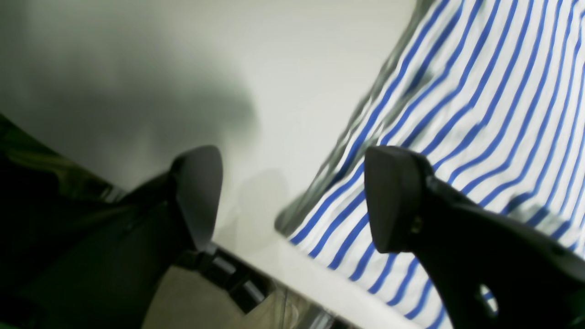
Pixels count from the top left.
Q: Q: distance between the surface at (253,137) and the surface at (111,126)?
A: 10.2 cm
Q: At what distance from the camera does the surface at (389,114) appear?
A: 19.5 cm
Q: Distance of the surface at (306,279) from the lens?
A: 18.0 cm
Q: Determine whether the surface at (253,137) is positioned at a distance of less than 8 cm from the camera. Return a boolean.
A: false
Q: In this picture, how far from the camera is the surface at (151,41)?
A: 18.2 cm
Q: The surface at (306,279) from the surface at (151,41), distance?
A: 20.9 cm
